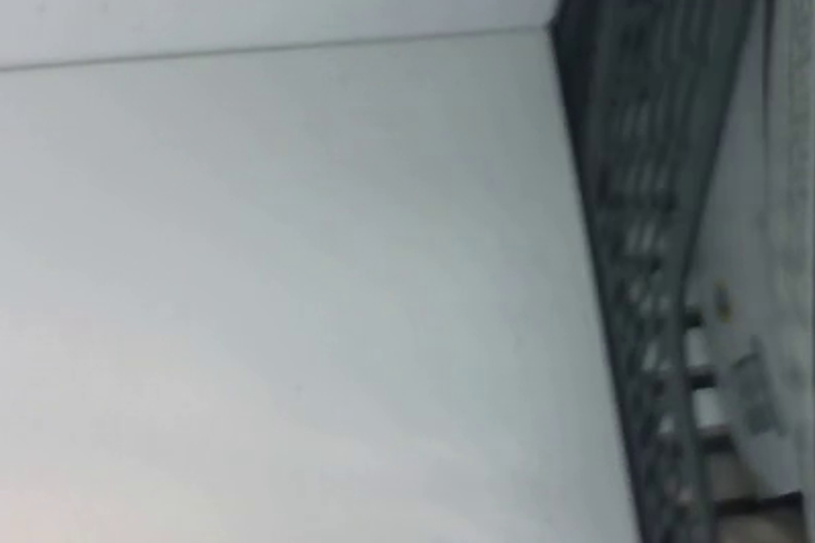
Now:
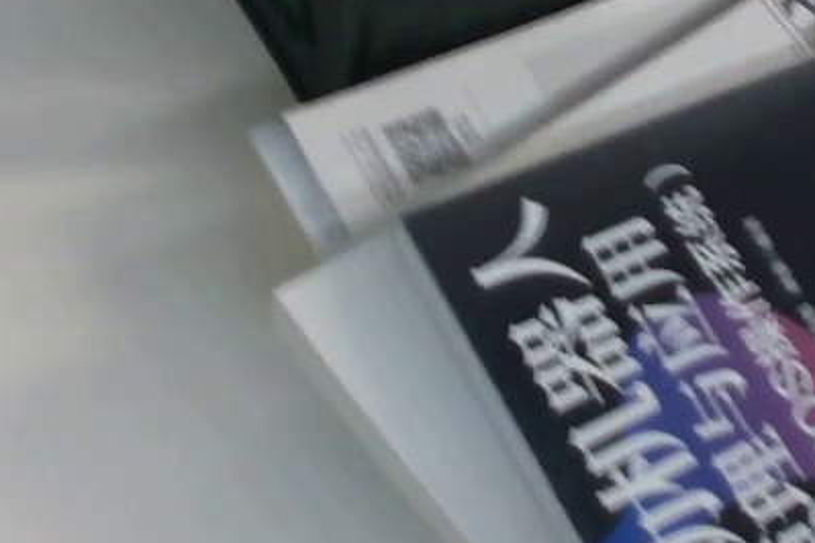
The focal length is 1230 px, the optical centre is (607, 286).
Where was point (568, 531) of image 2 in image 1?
out of view
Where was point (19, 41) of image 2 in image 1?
[425, 500]
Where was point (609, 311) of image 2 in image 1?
out of view
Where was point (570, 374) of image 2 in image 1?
out of view
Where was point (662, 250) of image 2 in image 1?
out of view
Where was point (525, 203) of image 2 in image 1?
out of view
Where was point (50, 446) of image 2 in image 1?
out of view
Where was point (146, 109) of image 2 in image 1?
out of view
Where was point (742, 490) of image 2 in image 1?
out of view
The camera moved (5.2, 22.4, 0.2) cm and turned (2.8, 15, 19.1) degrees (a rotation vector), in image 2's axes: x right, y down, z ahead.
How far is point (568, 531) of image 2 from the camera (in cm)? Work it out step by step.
In image 1: out of view, so can't triangulate
Estimated depth ≈ 33.3 cm
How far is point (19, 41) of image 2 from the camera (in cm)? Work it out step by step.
In image 1: (425, 500)
Lens distortion: small
Corrected for the turn = (425, 500) rotated by (-2.8, -15, -19.1) degrees = (177, 687)
Disparity in y = 687 - 41 = 646 px
Pixels from centre = 687 - 286 = 401 px
Depth = (focal length × move down - pixels from centre × move ahead) / disparity = (1230 × 22.4 - 401 × 0.2) / 646 = (27552 - 80.2) / 646 = 27471.8 / 646 = 42.5 cm
